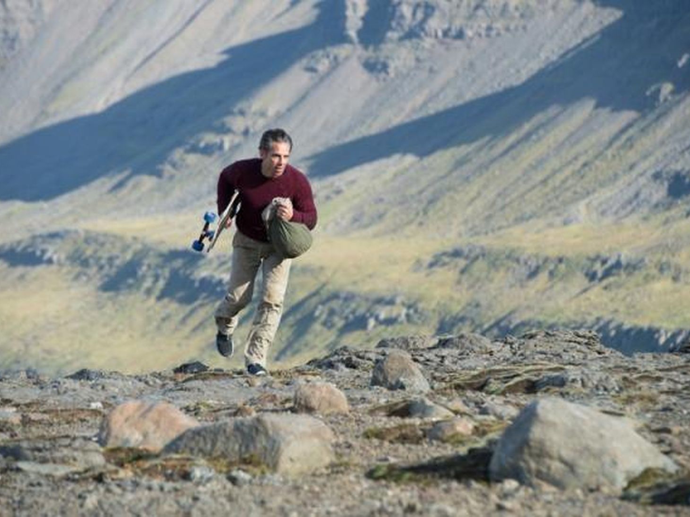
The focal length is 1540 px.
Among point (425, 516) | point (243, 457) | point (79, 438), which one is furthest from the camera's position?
point (79, 438)

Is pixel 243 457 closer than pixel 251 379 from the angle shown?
Yes

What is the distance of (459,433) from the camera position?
17.6 metres

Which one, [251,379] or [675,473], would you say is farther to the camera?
[251,379]

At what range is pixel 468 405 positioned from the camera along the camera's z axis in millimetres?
20854

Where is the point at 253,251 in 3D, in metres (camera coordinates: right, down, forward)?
(-1.52, -0.11, 25.49)

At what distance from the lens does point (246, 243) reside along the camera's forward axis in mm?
25427

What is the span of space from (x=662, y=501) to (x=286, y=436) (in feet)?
13.4

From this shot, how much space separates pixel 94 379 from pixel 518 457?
1711cm

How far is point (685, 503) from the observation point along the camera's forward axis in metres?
13.8

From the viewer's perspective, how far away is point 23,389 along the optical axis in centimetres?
2846

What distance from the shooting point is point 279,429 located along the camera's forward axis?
1608 centimetres

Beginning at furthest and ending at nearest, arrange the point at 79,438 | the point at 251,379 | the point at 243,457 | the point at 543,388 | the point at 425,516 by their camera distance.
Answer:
the point at 251,379
the point at 543,388
the point at 79,438
the point at 243,457
the point at 425,516

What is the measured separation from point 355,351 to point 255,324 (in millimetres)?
5066

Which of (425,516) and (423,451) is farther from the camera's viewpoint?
(423,451)

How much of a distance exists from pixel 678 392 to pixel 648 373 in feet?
8.31

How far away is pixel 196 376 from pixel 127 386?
4.48 ft

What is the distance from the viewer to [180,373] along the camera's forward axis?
30417 millimetres

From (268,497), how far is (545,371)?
10970mm

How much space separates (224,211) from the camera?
81.3 feet

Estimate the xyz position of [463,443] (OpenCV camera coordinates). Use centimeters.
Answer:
(133, 208, 1729)

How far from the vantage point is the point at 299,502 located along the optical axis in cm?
1435

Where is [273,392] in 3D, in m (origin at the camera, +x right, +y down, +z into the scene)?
(-1.14, 2.13, 24.54)
